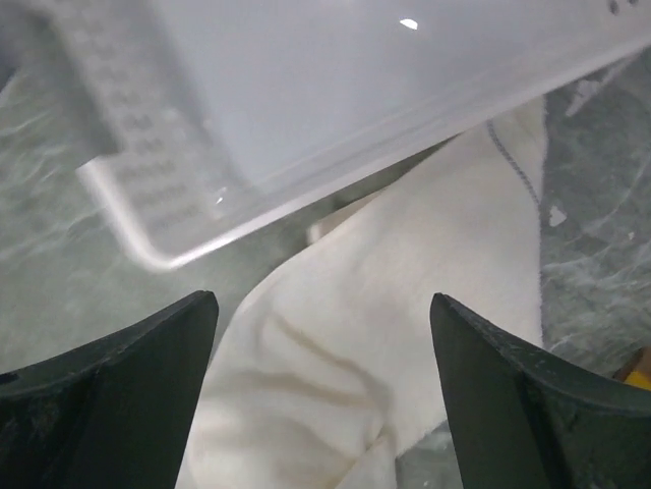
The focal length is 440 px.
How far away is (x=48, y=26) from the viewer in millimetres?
284

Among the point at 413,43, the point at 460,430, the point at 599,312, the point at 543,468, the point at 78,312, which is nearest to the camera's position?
the point at 543,468

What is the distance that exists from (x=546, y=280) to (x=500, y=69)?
0.144 metres

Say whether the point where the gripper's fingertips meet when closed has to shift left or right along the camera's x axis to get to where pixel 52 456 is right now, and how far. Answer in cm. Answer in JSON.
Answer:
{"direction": "left", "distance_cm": 4.0}

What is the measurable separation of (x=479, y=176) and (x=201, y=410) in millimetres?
258

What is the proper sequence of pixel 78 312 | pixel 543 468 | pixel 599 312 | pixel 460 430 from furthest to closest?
pixel 78 312 → pixel 599 312 → pixel 460 430 → pixel 543 468

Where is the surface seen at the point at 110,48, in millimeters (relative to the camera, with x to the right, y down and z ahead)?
(-124, -113, 256)

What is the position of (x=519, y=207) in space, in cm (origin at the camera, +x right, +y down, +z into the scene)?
(12.9, -2.5, 28.7)

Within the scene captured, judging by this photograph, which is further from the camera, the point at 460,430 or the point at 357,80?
the point at 357,80

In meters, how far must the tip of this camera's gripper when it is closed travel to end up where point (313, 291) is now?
0.158

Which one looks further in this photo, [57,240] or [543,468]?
[57,240]

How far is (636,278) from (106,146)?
371mm

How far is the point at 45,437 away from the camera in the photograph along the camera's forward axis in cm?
6.5

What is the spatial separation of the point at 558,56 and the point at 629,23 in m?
0.045

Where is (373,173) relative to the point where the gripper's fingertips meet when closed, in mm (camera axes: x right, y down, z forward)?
(33, -65, 140)

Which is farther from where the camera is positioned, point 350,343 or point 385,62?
point 350,343

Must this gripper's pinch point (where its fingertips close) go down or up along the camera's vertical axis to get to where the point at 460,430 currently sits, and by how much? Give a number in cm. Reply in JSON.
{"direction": "down", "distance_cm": 3.0}

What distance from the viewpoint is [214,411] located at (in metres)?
0.327

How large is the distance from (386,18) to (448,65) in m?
0.048

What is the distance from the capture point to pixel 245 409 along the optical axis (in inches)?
12.87

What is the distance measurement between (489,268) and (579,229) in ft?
0.213

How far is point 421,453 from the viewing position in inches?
13.04

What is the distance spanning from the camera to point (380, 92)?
27.8cm

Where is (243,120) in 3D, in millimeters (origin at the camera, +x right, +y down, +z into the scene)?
(-53, -80, 287)

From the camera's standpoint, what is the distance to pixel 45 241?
31.4 cm

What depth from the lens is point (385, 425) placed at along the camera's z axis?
328 millimetres

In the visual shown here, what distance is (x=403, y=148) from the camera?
0.934 feet
